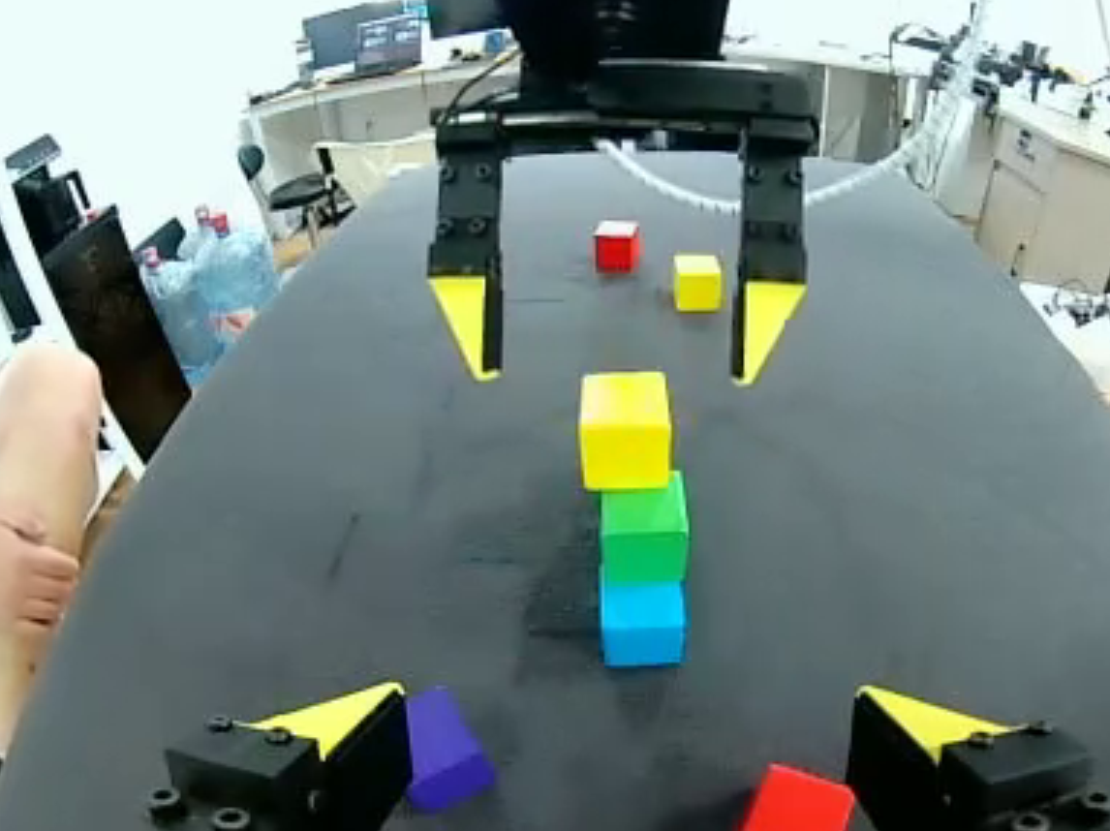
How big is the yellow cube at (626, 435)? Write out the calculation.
True span ≈ 4.2 cm
Endpoints: (626, 373), (626, 489)
Span in pixels = 489 - 373 = 116 px
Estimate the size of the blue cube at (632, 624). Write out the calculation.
True span ≈ 2.9 cm
Endpoints: (602, 624), (684, 624)
Span in pixels = 684 - 602 = 82 px
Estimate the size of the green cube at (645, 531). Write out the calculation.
True span ≈ 3.3 cm
Endpoints: (645, 492), (645, 582)
Span in pixels = 582 - 492 = 90 px
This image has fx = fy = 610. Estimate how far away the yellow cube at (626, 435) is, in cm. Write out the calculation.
Distance = focal length * true span / span in pixels = 610 * 4.2 / 116 = 22.1 cm
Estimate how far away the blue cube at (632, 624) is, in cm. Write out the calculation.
Distance = focal length * true span / span in pixels = 610 * 2.9 / 82 = 21.6 cm
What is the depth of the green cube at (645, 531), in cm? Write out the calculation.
Distance = focal length * true span / span in pixels = 610 * 3.3 / 90 = 22.4 cm
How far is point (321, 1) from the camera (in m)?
2.121
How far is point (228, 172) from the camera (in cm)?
178.1
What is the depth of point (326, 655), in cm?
23.7
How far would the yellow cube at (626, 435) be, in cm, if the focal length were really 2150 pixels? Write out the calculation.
Distance = focal length * true span / span in pixels = 2150 * 4.2 / 116 = 77.8 cm
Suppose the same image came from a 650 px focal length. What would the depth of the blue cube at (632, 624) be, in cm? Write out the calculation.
Distance = focal length * true span / span in pixels = 650 * 2.9 / 82 = 23.0 cm
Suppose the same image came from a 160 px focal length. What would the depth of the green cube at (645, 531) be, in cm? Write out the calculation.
Distance = focal length * true span / span in pixels = 160 * 3.3 / 90 = 5.9 cm
